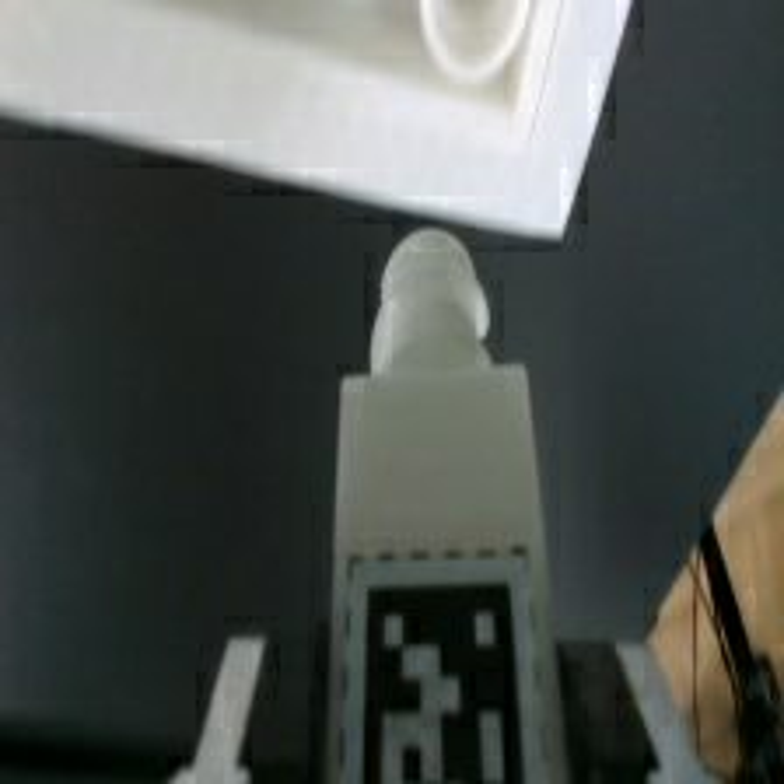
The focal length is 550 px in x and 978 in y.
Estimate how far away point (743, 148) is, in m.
0.22
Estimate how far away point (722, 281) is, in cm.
25.0
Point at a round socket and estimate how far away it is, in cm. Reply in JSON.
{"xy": [477, 33], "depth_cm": 17.3}
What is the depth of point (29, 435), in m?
0.27
